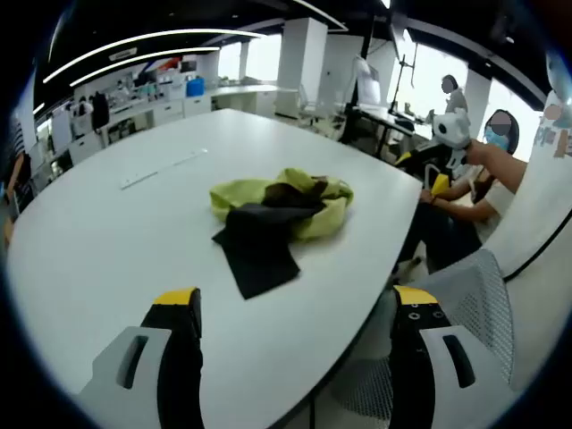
What distance separates the surface at [212, 318] from the surface at [287, 357] in cm? A rough figure will do. Say it as you would aloud.
ten centimetres

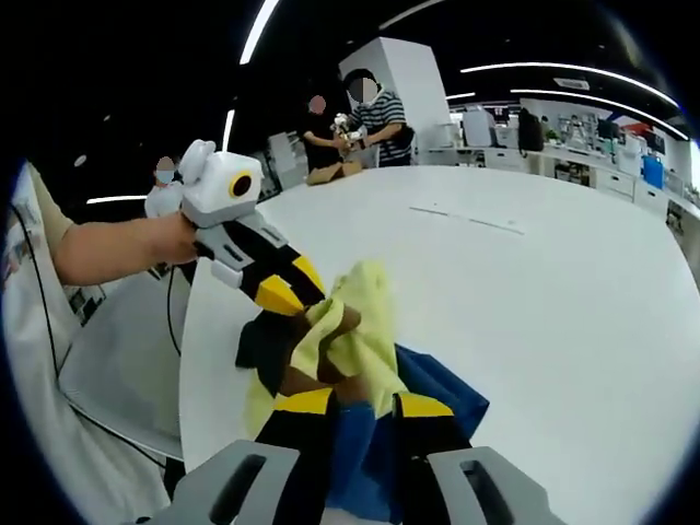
What distance separates the surface at [230, 159] from the surface at [393, 196] in cm? A rough figure will do. Say it as you would aloud.
fifty-five centimetres

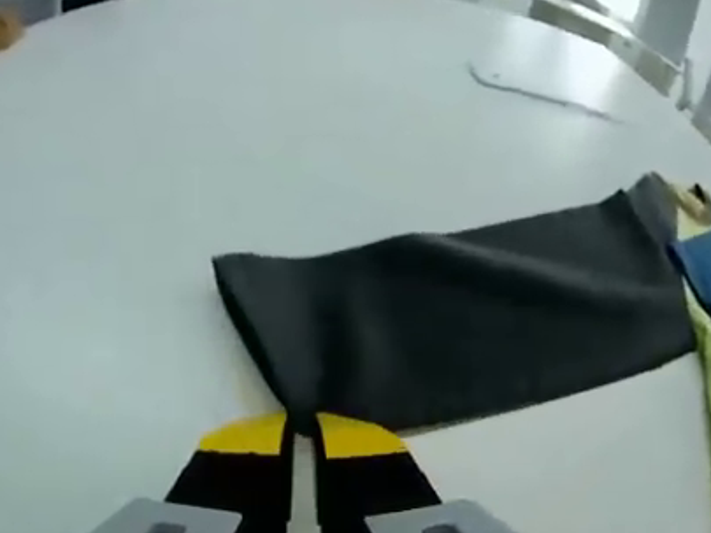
What distance separates the surface at [443, 67] from the surface at [185, 113] in cm? A rough figure will do. Say it as you would aloud.
thirty centimetres

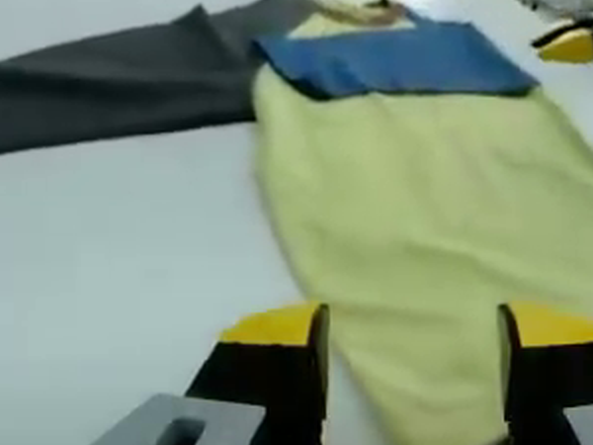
What distance separates the surface at [206, 135] from the surface at [230, 188] in cm? A rough figure will do. Say it as you would aloud.
four centimetres

